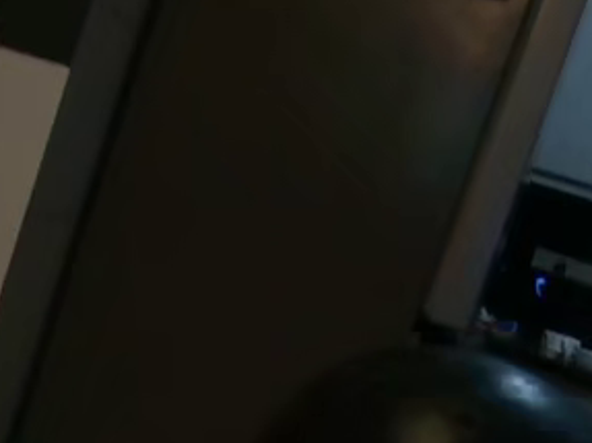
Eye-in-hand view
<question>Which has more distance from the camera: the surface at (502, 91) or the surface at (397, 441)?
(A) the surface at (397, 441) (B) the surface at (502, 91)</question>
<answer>(B)</answer>
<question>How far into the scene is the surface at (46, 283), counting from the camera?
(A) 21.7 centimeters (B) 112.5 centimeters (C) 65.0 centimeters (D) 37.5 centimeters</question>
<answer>(B)</answer>
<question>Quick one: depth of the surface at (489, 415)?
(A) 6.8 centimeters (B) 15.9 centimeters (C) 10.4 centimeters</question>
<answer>(A)</answer>
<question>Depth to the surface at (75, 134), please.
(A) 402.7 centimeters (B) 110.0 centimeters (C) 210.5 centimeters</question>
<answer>(B)</answer>
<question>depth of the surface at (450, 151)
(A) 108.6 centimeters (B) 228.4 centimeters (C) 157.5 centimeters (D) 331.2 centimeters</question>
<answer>(A)</answer>
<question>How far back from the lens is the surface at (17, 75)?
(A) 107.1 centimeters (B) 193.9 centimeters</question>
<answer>(A)</answer>
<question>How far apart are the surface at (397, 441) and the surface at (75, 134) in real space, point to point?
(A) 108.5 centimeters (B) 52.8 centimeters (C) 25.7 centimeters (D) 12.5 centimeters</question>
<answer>(A)</answer>
